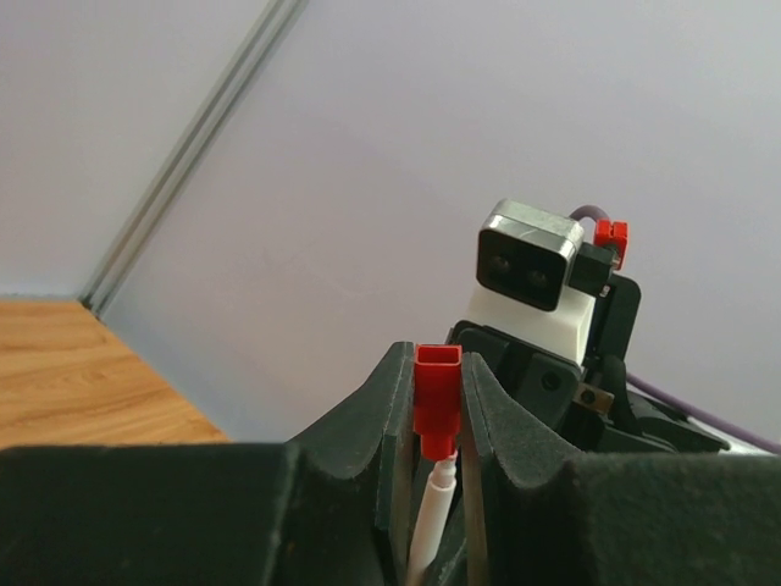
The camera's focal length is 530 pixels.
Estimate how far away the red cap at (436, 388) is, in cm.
14.1
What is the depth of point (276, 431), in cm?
74.7
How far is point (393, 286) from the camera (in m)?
0.72
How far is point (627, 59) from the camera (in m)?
0.66
